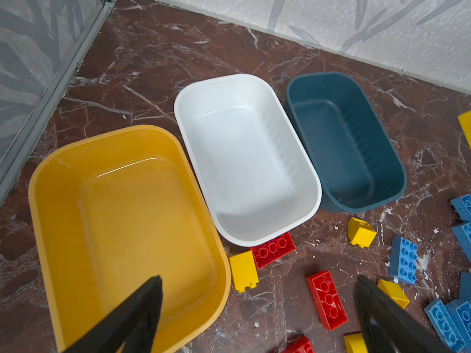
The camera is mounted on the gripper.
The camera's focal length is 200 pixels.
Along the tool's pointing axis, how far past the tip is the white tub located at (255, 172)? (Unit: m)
It's 0.249 meters.

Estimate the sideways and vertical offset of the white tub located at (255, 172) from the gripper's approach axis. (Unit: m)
Shift 0.001 meters right and 0.062 meters down.

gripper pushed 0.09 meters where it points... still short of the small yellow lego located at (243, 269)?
yes

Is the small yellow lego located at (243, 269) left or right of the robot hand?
Going by the photo, left.

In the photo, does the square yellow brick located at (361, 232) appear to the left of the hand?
no

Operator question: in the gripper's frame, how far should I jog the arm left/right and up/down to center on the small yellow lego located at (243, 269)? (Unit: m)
Shift 0.016 meters left and 0.135 meters down.

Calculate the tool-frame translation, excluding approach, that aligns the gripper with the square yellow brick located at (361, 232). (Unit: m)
Go 0.174 meters right and 0.135 meters down.

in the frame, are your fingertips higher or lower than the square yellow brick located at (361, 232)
In the frame, the fingertips appear lower than the square yellow brick located at (361, 232).

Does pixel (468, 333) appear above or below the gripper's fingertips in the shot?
Pixel (468, 333) appears below the gripper's fingertips in the shot.

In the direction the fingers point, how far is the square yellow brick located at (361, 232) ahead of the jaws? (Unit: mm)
Around 187 millimeters to go.

